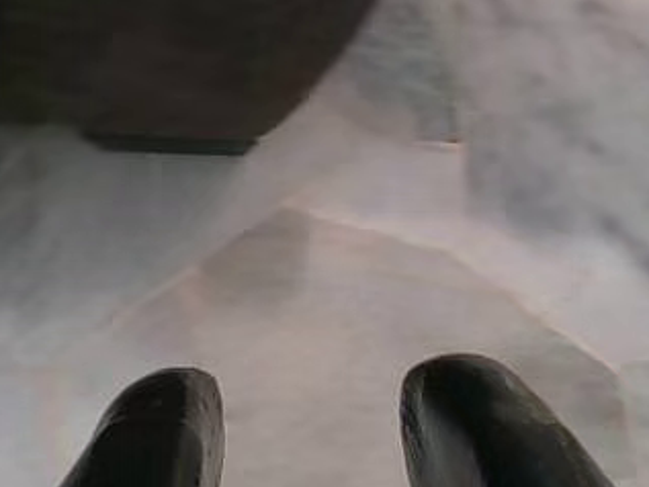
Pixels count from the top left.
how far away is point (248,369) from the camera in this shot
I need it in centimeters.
about 63.8 cm

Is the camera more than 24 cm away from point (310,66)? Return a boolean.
true

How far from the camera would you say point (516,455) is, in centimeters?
about 7.5 cm

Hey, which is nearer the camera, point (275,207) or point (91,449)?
point (91,449)

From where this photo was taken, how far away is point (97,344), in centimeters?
about 62.8 cm

